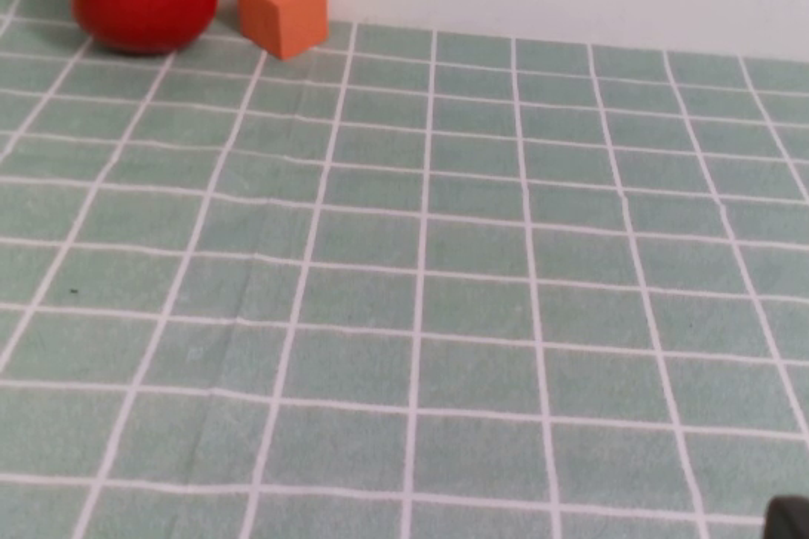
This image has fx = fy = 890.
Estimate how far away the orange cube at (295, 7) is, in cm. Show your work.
Physical size ~ 4.7 cm
Edges: (239, 9), (327, 6)
Size in pixels = sqrt((327 - 239)**2 + (9 - 6)**2) = 88 px
Distance = focal length * physical size / size in pixels = 890 * 4.7 / 88 = 47.5 cm
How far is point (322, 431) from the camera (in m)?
0.29
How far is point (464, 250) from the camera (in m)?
0.38
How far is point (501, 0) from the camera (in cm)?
51.9
